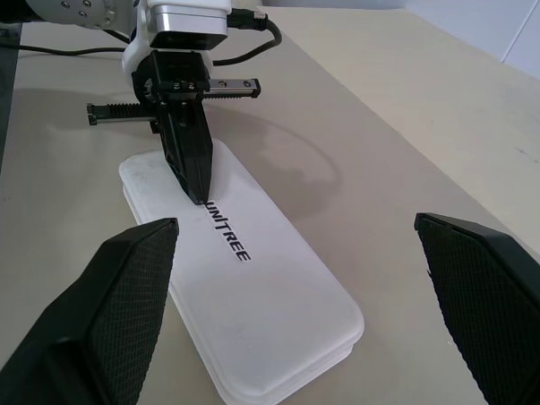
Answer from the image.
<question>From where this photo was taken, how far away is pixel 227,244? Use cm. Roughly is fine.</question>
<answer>23</answer>
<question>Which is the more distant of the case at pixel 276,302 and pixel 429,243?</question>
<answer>case at pixel 276,302</answer>
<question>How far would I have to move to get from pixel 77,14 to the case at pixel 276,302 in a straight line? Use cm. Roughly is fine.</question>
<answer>27</answer>
